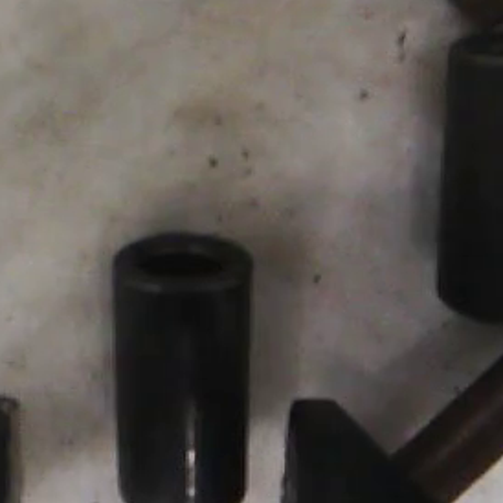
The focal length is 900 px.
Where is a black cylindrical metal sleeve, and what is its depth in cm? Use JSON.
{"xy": [182, 283], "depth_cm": 10.7}
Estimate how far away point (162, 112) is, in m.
0.11
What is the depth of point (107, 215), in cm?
11.8
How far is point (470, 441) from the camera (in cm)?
12.4
